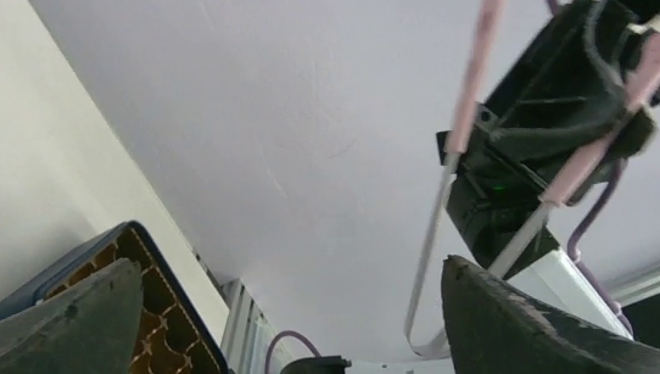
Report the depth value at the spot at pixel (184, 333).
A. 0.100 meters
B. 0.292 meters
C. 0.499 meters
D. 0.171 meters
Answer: C
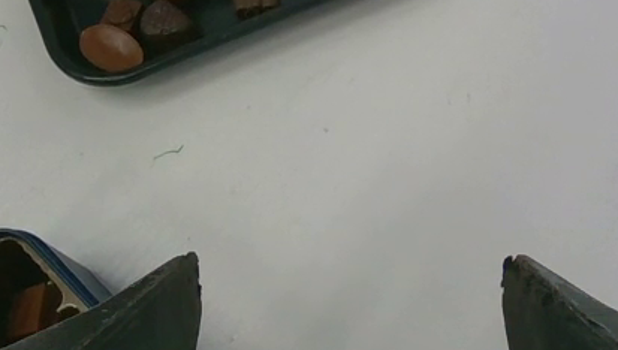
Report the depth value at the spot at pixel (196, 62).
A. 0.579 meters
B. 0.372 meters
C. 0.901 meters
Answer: B
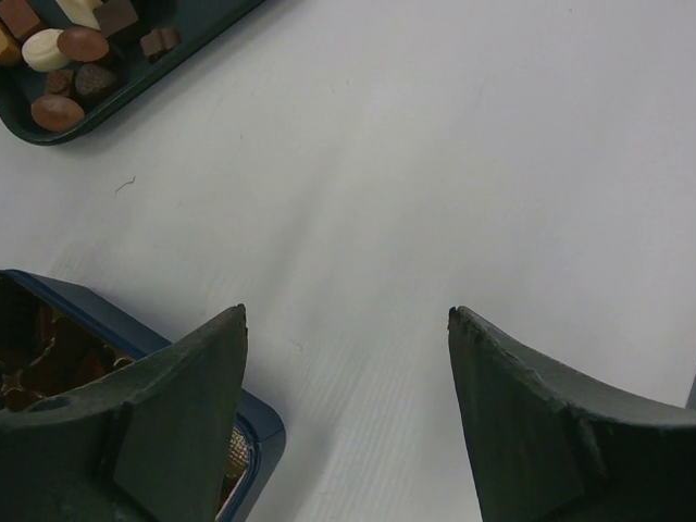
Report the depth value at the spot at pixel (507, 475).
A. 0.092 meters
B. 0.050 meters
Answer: A
